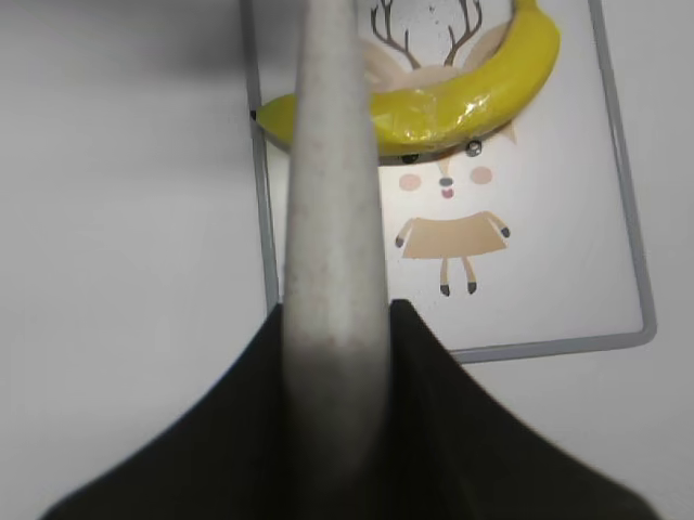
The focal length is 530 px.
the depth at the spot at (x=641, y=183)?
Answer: 313 millimetres
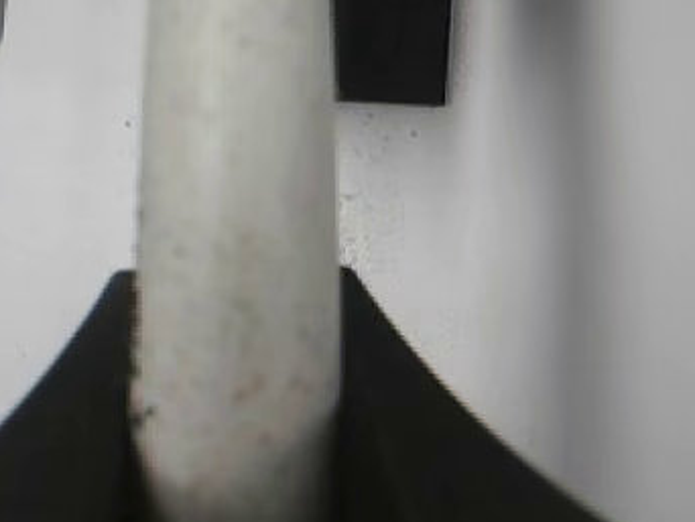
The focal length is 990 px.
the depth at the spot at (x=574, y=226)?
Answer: 289 millimetres
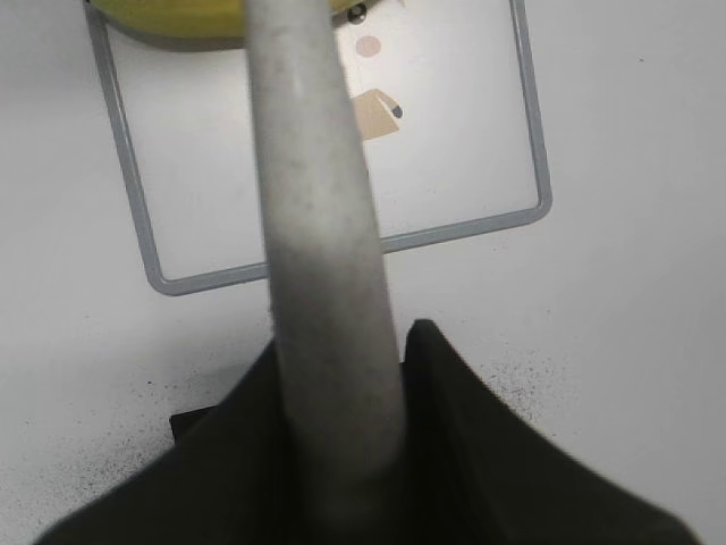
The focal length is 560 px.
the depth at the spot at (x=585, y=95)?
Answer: 304 millimetres
